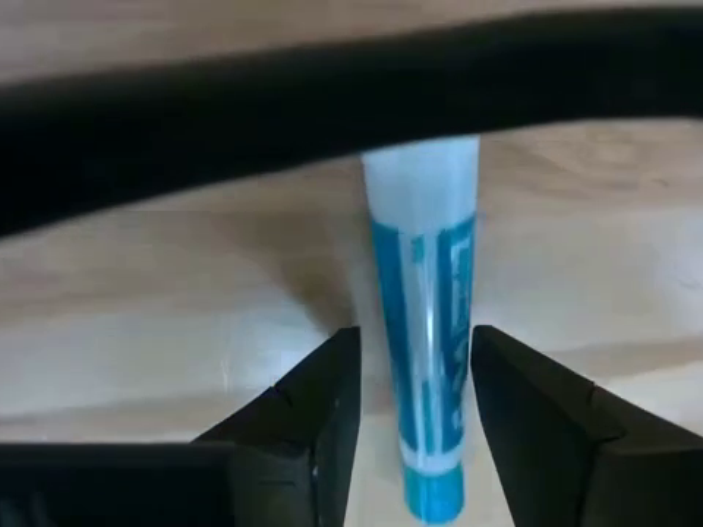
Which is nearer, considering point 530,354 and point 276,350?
point 530,354

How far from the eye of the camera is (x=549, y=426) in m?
0.07

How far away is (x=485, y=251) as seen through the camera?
4.07 inches

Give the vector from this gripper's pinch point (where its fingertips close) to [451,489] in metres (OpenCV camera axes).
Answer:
(0.012, 0.043, 0.020)

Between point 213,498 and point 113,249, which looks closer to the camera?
point 213,498

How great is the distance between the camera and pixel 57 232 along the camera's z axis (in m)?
0.09

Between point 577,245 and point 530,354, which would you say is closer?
point 530,354

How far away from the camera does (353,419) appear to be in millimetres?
89

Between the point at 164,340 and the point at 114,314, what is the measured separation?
0.037 feet

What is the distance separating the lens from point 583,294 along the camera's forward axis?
0.12 metres

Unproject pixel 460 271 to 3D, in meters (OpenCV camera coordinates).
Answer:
(0.022, 0.002, 0.095)

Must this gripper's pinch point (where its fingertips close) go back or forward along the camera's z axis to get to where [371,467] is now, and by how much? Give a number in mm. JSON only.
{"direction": "forward", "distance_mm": 38}

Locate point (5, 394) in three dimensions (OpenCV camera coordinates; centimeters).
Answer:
(-7.3, 2.8, 10.3)

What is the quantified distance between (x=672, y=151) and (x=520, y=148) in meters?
0.04

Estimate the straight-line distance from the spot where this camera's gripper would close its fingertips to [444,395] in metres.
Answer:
0.01

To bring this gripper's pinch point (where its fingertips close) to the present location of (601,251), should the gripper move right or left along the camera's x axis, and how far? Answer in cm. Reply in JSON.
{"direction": "right", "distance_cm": 4.3}

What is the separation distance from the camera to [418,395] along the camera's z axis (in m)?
0.11

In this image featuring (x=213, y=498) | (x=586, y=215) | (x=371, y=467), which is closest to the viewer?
(x=213, y=498)

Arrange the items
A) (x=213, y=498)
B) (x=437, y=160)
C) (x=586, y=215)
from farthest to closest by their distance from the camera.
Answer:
(x=586, y=215) → (x=437, y=160) → (x=213, y=498)

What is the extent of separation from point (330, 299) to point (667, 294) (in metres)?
0.09

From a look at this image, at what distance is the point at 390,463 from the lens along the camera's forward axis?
0.15 metres

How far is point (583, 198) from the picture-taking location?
0.10 m

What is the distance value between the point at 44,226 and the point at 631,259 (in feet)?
0.42

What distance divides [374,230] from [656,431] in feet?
0.18

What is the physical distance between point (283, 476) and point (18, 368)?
8.1 cm

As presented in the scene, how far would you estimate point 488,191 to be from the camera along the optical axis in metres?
0.09

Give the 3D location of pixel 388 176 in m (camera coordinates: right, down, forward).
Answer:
(0.007, -0.015, 0.084)
